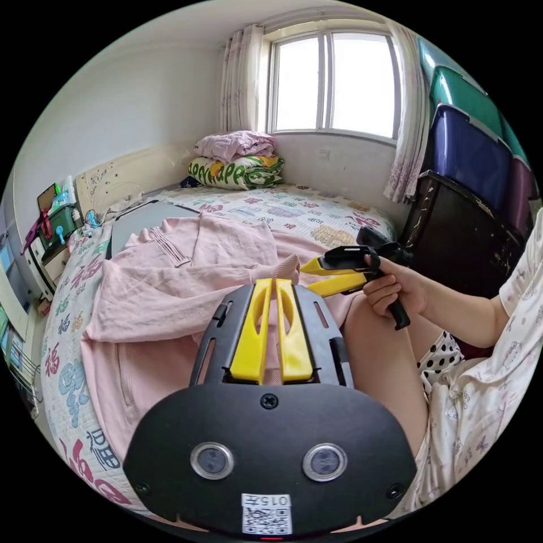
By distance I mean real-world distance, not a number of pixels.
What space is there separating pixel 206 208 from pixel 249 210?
0.378 meters

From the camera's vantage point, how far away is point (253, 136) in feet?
5.090

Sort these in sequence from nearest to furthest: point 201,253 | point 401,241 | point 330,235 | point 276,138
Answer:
point 201,253, point 330,235, point 401,241, point 276,138

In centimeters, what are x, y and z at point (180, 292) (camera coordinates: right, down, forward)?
(-28.2, 4.6, 43.3)

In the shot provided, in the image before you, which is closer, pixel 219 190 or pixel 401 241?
pixel 401 241

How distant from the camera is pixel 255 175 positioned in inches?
68.37

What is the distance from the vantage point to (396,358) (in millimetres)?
268

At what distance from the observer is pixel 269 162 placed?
1823 millimetres

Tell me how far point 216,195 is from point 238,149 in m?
0.667

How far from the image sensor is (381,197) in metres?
1.392

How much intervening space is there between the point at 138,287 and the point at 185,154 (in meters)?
3.139

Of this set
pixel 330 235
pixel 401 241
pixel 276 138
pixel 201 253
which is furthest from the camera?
pixel 276 138

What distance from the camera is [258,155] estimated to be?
1.735 m

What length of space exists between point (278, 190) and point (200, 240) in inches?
59.27

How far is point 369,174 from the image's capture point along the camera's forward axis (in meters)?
1.362

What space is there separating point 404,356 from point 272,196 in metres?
1.643

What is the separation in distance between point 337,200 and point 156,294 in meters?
1.808

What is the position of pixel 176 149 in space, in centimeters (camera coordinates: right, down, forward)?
(-177.5, -233.4, 201.4)

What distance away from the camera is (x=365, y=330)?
34.9 cm

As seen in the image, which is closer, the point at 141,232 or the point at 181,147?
the point at 141,232

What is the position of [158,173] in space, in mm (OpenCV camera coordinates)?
(-2030, -1819, 2005)

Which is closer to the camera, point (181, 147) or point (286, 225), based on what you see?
point (286, 225)

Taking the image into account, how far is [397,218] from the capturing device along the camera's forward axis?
1.347 meters
